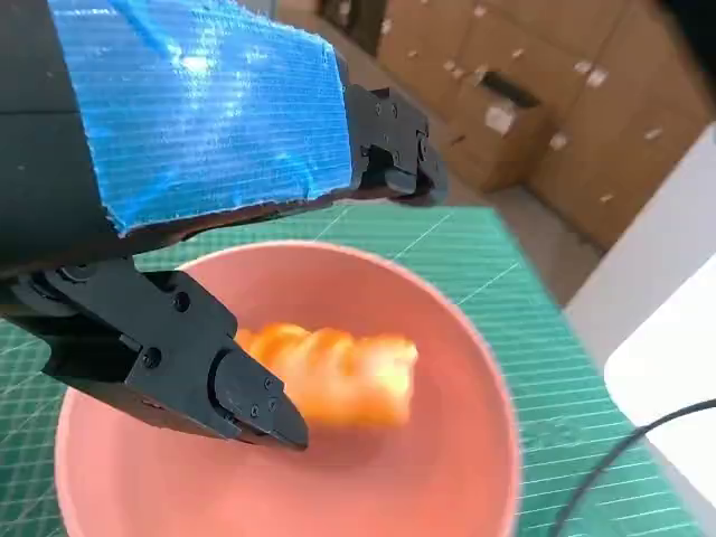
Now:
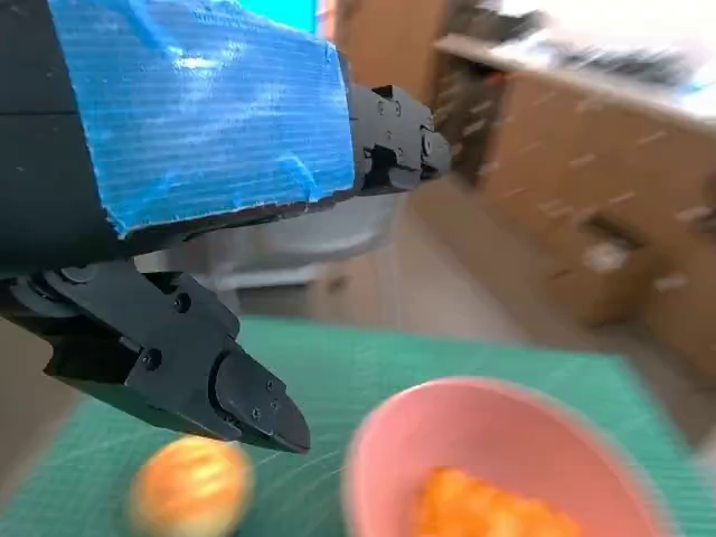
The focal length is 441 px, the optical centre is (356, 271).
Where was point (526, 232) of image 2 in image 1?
[425, 100]
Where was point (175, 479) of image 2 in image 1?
out of view
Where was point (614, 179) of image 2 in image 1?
[509, 32]
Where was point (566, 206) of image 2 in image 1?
[463, 67]
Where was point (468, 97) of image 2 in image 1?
out of view
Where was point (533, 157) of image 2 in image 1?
[427, 13]
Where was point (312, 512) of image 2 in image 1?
hidden
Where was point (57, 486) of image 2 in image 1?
out of view
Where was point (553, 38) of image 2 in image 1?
out of view
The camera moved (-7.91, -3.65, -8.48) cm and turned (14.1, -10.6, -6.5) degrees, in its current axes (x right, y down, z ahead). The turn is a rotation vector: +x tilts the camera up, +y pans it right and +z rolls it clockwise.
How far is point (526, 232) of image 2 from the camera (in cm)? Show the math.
Same point in image 1: (425, 100)
Lens distortion: small
Without the rotation = (425, 100) rotated by (-14.1, 10.6, 6.5) degrees = (518, 224)
Disparity in x = 518 - 526 = -8 px, too small to triangulate
Depth by eye: about 243.1 cm
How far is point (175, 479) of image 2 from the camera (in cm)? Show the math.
Same point in image 1: out of view, so can't triangulate
Depth by eye: about 30.1 cm
